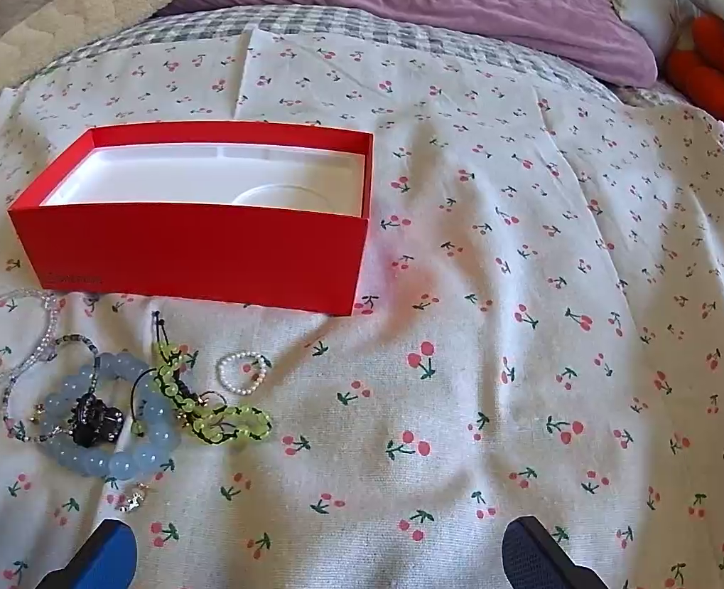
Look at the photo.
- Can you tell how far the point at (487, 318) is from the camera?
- 21.6 cm
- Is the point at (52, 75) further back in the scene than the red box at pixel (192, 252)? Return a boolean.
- true
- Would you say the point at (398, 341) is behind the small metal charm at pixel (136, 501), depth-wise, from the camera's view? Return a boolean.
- true
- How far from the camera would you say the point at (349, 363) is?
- 19.2 cm
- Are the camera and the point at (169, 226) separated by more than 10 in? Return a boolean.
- false
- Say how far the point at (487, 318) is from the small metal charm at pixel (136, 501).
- 18.3 cm
